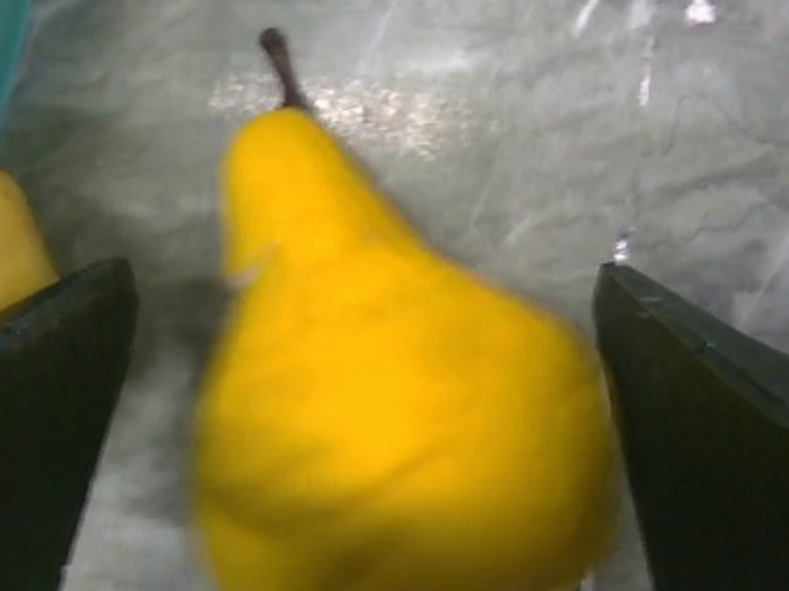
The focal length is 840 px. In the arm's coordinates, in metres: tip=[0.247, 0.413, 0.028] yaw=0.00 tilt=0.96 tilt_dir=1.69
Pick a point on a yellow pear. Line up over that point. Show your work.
Yellow pear: at (405, 462)
Going straight down, the gripper lands at: (360, 286)
Gap right in the picture: about 0.015 m
Gap up in the picture: about -0.021 m
Picture right, in the arm's axes = (cos(yaw), sin(yaw)) = (cos(0.00), sin(0.00)) = (1.000, 0.000)
Picture up, in the arm's axes = (-sin(yaw), cos(yaw)) = (0.000, 1.000)
Move = gap right * picture right + gap up * picture up = 0.015 * (1.000, 0.000) + (-0.021) * (0.000, 1.000) = (0.015, -0.021) m
New position = tip + move = (0.247, 0.413) + (0.015, -0.021) = (0.262, 0.392) m
Distance to move = sqrt(0.015^2 + (-0.021)^2) = 0.026 m
Already lined up (within 0.02 m)? 0.026 >= 0.02, so no
